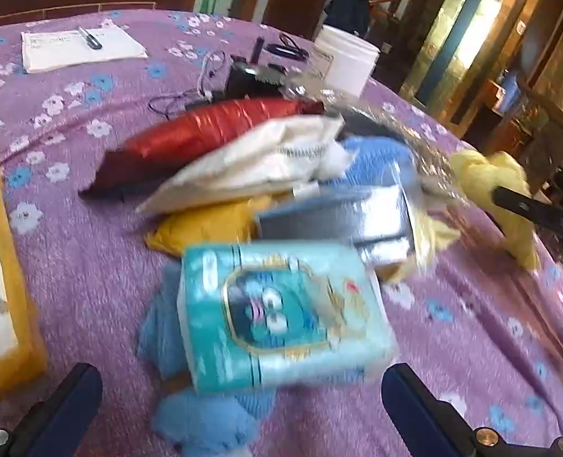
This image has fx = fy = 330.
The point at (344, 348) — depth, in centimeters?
11.3 cm

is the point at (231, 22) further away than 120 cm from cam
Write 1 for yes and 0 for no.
0

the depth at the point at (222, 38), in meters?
0.556 m

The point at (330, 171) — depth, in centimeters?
20.2 cm

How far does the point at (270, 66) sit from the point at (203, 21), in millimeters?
406 mm

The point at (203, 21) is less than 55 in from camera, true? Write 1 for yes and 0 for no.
1

